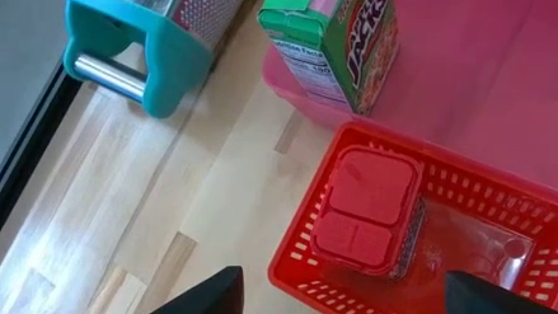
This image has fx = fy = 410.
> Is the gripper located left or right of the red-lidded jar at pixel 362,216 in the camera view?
left
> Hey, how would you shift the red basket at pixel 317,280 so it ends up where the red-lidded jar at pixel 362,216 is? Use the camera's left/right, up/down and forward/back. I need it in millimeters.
right by 22, then up by 44, then back by 64
